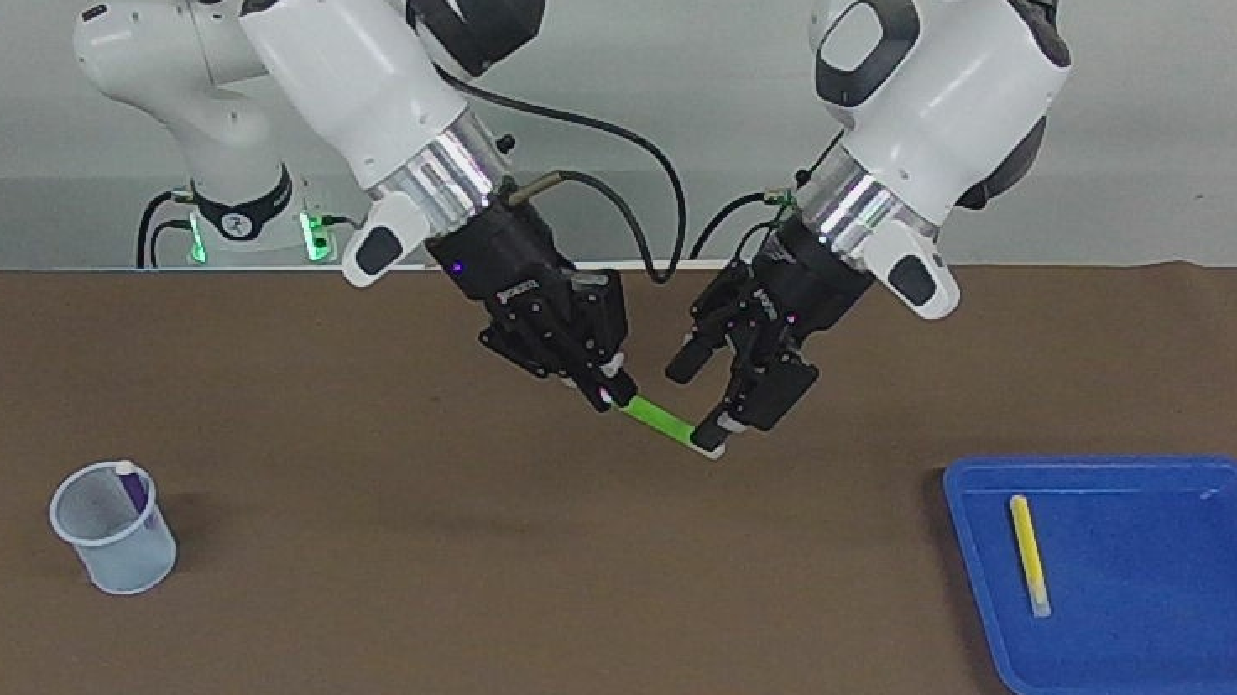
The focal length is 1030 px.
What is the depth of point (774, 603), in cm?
98.7
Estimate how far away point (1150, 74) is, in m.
1.805
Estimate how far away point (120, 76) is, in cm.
109.1
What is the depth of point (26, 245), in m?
1.996
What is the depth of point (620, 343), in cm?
71.8
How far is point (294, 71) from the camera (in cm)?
60.8
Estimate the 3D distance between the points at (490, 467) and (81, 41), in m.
0.615
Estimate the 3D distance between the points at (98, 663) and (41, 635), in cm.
6.4
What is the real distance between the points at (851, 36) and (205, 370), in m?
0.764
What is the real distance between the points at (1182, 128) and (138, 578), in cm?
193.9
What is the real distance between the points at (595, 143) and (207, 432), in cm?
102.6
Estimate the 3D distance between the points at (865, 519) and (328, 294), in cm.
66.0
